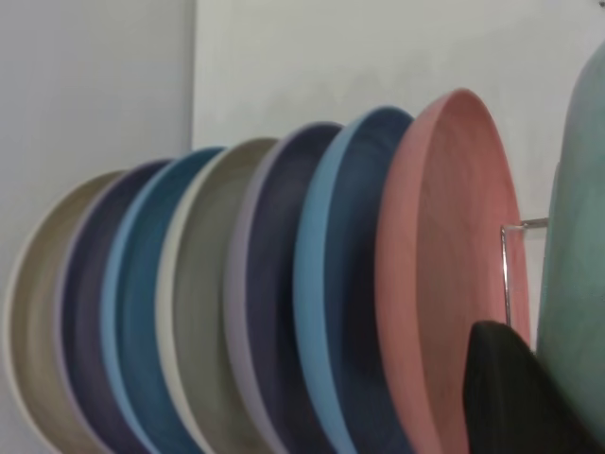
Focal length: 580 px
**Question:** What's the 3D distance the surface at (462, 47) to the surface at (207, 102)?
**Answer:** 234 millimetres.

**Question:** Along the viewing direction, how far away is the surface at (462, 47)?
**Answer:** 433 millimetres.

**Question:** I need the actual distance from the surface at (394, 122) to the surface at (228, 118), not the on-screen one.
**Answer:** 265 millimetres.

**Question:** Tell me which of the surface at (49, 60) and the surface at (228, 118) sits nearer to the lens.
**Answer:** The surface at (49, 60).

